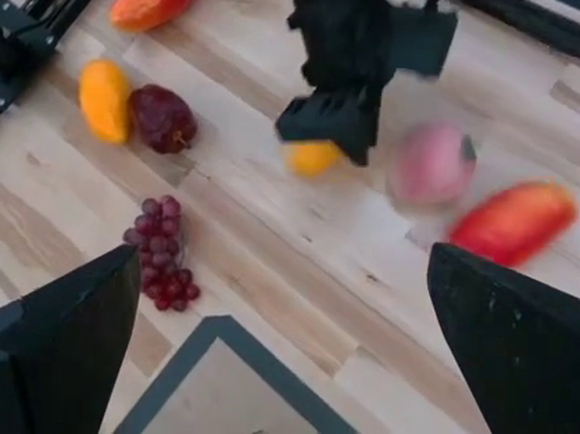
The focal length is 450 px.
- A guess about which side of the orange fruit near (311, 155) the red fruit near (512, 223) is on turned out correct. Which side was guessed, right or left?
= right
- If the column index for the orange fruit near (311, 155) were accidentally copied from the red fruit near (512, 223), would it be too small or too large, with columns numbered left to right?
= too large
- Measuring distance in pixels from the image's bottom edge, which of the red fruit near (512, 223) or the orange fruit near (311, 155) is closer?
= the red fruit
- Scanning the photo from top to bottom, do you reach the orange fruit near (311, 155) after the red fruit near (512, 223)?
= no
